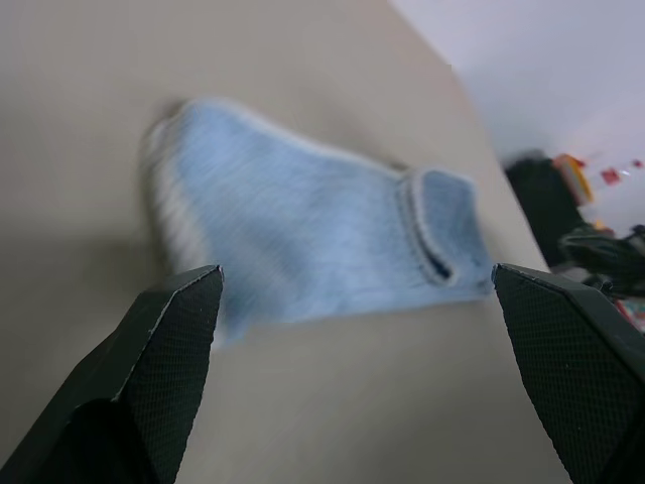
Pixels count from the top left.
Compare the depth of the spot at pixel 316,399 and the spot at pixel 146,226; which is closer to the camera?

the spot at pixel 146,226

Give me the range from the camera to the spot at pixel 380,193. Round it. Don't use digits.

ten inches

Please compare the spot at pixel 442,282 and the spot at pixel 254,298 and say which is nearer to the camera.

the spot at pixel 254,298

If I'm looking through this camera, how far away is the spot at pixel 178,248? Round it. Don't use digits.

five inches

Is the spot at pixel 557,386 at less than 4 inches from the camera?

yes

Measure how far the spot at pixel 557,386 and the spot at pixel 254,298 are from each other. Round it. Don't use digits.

four inches

